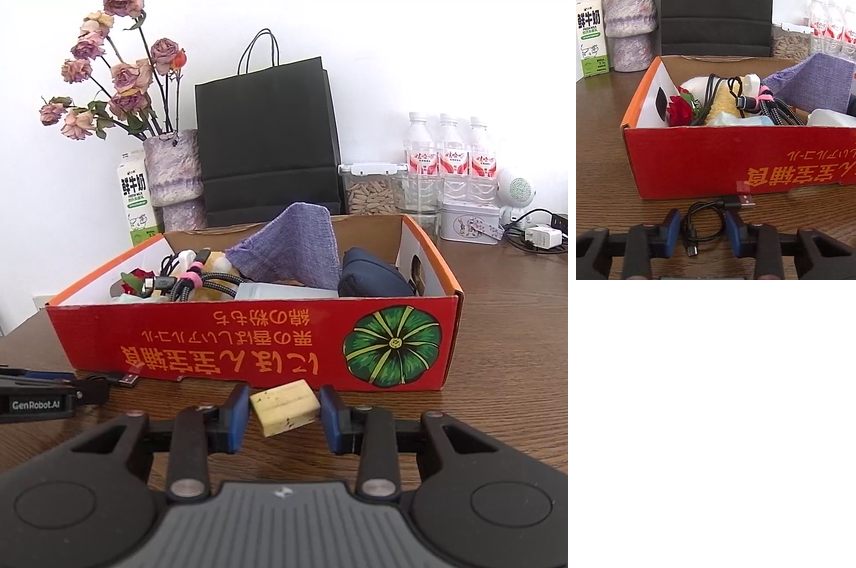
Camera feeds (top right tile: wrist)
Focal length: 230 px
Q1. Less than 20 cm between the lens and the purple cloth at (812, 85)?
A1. no

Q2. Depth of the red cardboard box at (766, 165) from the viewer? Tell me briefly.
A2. About 17.1 cm from the camera.

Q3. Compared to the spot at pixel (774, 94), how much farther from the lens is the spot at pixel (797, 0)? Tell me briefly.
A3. That's about 24.2 cm.

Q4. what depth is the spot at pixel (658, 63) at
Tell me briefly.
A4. About 31.0 cm from the camera.

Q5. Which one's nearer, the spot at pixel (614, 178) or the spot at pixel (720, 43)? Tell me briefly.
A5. It looks like the spot at pixel (614, 178) is nearer.

